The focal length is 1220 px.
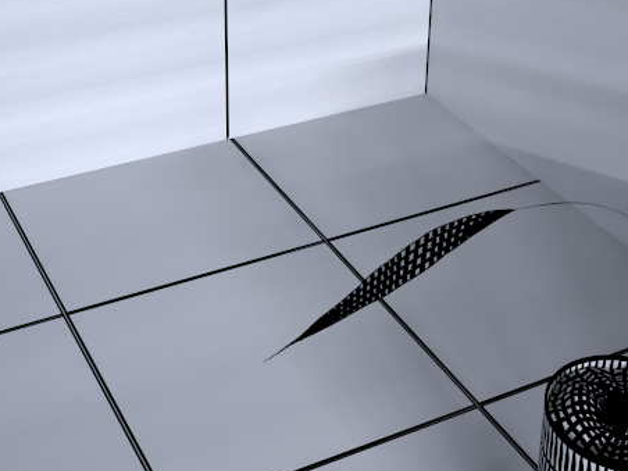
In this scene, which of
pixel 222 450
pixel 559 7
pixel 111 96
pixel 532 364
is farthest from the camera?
pixel 111 96

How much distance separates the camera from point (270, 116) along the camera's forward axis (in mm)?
3206

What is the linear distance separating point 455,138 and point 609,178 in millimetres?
531

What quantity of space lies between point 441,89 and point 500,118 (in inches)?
11.0

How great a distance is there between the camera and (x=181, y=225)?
2.84 meters

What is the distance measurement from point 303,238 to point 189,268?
0.27 m

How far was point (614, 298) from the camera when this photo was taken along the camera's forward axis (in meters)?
2.63

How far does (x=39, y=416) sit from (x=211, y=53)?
108 centimetres

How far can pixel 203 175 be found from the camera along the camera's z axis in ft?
9.93

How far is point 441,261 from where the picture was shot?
2.74 m

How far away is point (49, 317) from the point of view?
2552 mm

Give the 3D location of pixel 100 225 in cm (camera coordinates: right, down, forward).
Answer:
(-49, -2, 284)

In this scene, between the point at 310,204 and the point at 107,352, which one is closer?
the point at 107,352

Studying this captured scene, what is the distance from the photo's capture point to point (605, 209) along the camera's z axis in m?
2.83

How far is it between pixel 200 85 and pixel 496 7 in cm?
76

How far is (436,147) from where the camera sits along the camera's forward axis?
316 centimetres

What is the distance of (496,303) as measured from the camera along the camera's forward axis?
261cm

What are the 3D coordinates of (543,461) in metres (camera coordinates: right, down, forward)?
(0.31, 0.30, 1.72)

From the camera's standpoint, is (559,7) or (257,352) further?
(559,7)

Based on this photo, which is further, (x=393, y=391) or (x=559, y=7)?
(x=559, y=7)

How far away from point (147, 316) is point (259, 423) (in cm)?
39

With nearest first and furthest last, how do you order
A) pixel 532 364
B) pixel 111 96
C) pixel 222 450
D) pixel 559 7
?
pixel 222 450
pixel 532 364
pixel 559 7
pixel 111 96

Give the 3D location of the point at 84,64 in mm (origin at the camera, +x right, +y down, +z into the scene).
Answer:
(-545, -402, 2874)
